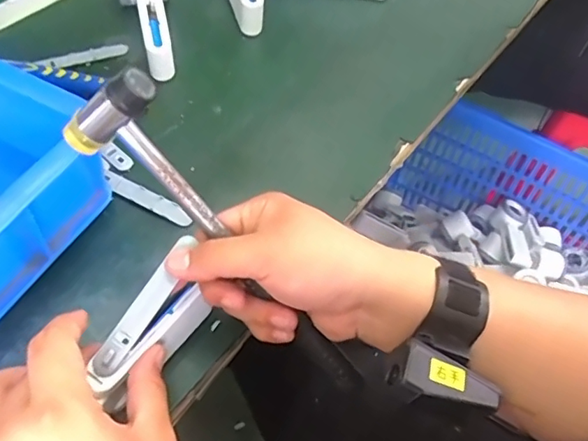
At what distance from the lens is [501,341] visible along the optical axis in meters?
0.336

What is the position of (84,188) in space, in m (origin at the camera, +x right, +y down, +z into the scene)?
(-0.160, -0.024, 0.415)

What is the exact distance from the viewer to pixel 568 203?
1.043 m

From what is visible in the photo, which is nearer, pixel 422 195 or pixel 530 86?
pixel 530 86

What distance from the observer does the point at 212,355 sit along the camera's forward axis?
38.1cm

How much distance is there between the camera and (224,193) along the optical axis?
0.464m

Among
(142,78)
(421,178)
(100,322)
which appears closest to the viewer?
(142,78)

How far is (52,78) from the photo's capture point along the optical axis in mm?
493

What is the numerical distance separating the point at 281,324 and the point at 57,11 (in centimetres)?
43.5

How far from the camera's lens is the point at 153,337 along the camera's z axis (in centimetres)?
34.4

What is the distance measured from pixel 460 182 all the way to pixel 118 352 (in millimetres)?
982

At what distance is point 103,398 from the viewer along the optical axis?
31.9 cm

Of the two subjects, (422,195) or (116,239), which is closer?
(116,239)

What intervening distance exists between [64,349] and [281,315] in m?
0.124

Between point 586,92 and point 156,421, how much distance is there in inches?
35.15

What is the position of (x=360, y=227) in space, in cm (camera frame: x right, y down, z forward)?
(12.6, 1.3, 103.5)

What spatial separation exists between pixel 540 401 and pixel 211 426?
2.539ft

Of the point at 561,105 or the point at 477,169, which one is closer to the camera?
the point at 561,105

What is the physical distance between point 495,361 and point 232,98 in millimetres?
331

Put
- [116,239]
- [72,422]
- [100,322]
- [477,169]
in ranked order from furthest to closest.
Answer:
[477,169] > [116,239] > [100,322] > [72,422]

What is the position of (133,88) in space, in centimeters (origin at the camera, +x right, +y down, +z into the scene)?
(-8.7, -7.1, 29.6)

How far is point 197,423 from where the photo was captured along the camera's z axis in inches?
39.17

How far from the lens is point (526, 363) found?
13.30 inches
